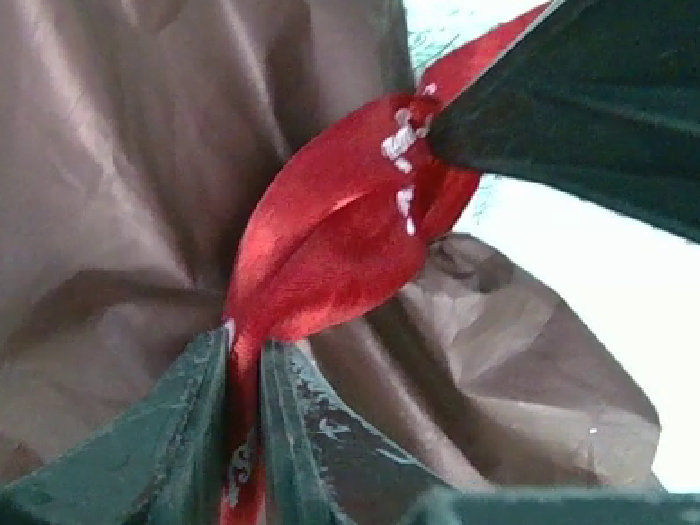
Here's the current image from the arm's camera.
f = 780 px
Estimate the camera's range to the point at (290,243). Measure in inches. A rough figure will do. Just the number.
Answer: 6
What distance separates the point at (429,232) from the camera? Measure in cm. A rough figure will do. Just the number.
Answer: 19
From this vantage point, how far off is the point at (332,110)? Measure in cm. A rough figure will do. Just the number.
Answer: 18
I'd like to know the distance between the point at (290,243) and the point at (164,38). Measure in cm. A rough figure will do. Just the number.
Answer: 5
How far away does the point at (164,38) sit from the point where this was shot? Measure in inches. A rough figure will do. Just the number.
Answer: 6
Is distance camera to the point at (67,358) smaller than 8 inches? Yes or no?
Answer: yes
